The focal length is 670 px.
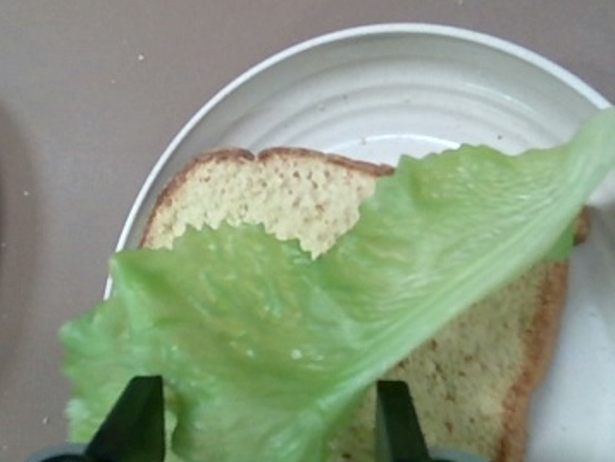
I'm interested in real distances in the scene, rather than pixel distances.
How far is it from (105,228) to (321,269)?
0.163 metres

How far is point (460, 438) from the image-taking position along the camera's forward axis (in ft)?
0.599

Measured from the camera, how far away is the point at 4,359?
0.313 metres

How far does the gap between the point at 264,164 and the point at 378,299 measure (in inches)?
3.40

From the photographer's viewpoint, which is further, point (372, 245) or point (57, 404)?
point (57, 404)

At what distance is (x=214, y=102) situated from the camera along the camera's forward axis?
23.8 cm

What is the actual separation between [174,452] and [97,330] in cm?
4.0

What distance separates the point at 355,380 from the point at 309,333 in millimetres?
15

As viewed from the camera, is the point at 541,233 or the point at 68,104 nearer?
the point at 541,233

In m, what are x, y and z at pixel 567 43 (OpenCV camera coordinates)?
(0.082, -0.059, 0.203)

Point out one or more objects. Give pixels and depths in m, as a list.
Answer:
- leaf (328, 292): 0.155 m
- bread (260, 206): 0.222 m

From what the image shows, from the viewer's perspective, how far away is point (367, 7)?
24.2 cm

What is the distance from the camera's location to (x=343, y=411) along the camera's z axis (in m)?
0.148

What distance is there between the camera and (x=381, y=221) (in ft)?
0.519

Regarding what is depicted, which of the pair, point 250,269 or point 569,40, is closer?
point 250,269

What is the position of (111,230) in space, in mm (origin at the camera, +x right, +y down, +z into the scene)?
(-85, -1, 291)

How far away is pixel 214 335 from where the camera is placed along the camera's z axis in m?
0.156

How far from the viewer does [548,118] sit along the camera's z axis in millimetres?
185
